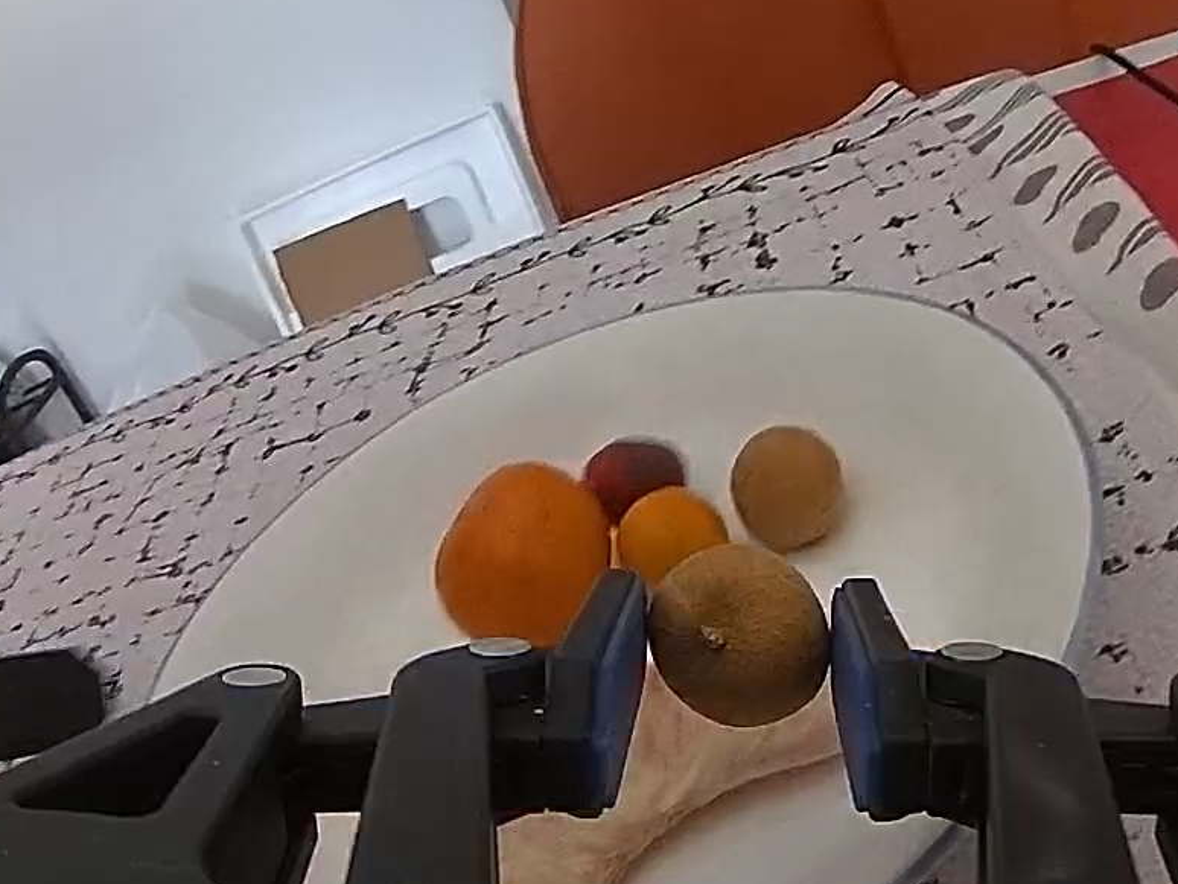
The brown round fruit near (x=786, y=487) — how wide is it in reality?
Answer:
2.5 centimeters
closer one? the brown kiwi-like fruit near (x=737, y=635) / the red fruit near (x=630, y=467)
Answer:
the brown kiwi-like fruit
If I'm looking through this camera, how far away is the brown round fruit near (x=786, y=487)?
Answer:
24.1 centimeters
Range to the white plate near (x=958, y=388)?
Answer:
23.4 centimeters
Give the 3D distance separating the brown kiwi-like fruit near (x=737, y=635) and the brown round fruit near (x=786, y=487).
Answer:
11.8 centimeters
